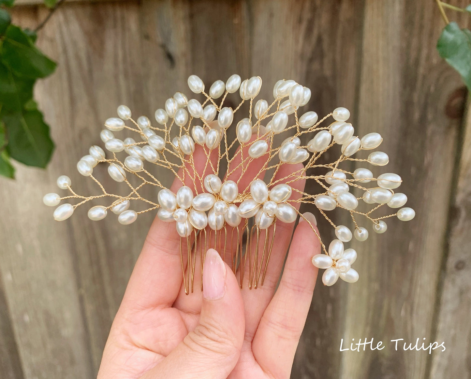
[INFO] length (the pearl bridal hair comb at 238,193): 14.7 centimetres
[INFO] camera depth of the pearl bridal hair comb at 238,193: 18.5 centimetres
